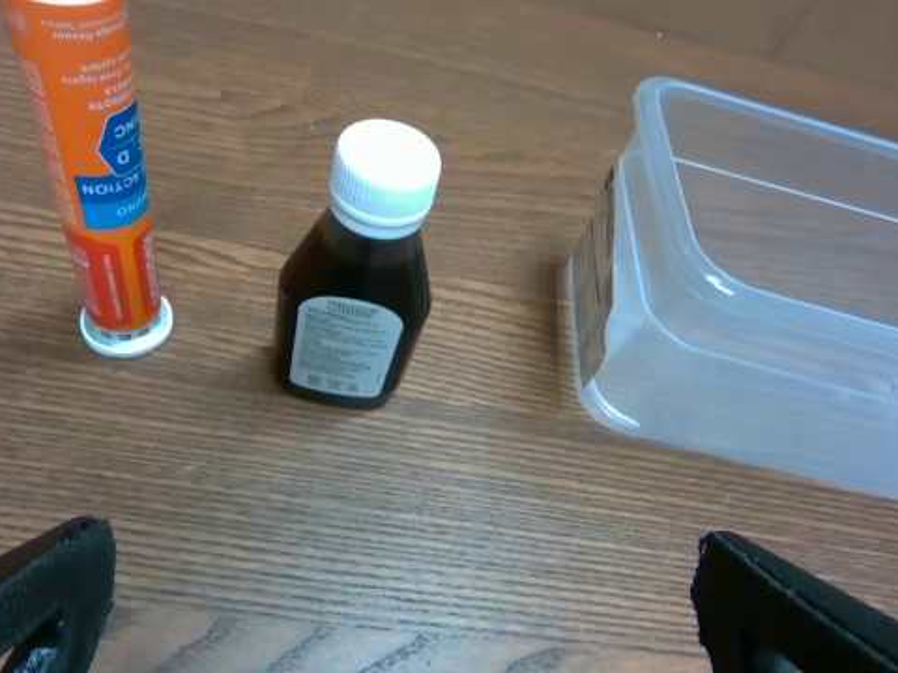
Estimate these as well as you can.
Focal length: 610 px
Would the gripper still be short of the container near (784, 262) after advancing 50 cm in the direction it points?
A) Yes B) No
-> B)
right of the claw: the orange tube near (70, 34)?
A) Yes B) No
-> B)
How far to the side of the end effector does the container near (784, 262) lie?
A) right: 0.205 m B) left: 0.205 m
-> A)
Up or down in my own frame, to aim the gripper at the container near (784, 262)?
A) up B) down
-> B)
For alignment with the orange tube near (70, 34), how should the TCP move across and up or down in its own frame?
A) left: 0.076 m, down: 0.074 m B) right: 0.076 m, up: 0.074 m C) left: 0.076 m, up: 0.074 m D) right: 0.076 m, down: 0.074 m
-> C)
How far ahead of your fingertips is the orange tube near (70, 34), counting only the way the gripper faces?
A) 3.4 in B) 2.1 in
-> A)
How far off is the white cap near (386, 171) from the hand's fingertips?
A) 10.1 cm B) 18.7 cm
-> A)
